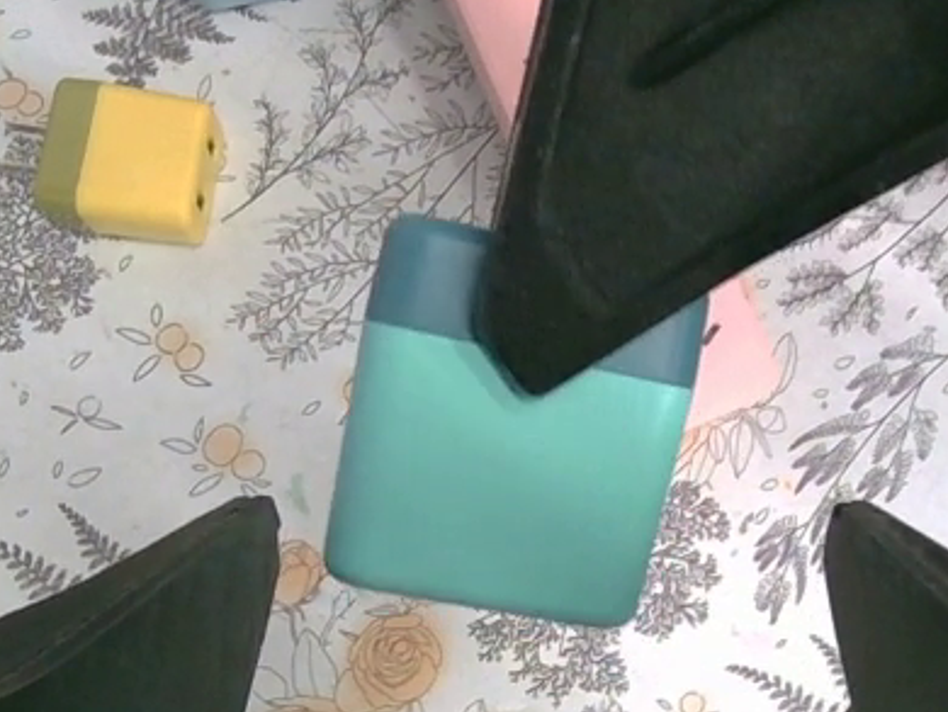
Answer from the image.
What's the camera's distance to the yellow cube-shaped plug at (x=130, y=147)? 0.302 m, roughly.
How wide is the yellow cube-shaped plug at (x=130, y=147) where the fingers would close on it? Roughly 0.049 m.
